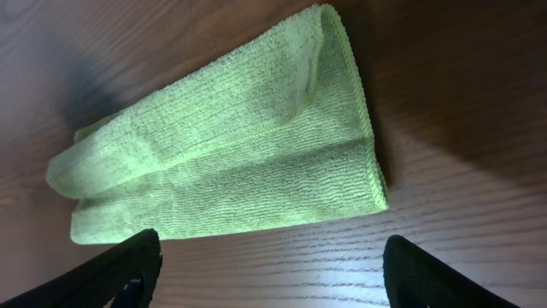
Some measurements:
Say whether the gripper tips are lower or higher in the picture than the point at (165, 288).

The gripper tips are higher in the picture.

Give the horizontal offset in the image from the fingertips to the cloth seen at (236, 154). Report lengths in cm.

Probably 2.3 centimeters to the left.

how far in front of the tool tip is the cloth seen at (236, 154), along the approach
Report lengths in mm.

Around 94 millimeters to go.

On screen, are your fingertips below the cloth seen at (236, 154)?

Yes.

